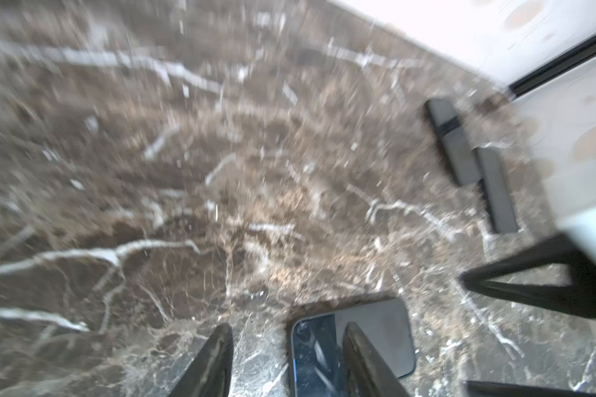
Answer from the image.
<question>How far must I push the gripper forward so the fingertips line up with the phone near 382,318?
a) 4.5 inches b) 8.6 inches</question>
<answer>a</answer>
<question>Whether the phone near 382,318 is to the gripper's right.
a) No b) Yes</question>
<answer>b</answer>
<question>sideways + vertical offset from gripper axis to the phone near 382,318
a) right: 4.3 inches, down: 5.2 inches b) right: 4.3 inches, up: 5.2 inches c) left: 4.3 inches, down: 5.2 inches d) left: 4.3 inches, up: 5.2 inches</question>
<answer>a</answer>
